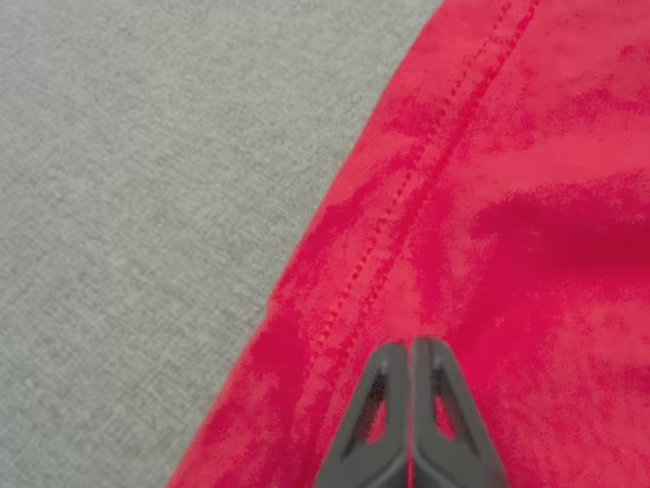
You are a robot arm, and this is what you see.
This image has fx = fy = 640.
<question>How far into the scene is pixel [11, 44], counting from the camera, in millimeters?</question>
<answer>287 millimeters.</answer>
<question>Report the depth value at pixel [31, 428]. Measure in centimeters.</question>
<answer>15.9 centimeters.</answer>
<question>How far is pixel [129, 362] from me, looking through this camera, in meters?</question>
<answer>0.164 meters.</answer>
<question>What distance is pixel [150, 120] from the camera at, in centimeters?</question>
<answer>22.7 centimeters.</answer>
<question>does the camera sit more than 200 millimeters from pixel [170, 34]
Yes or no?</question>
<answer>Yes.</answer>
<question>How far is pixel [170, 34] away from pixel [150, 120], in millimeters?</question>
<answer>53 millimeters.</answer>
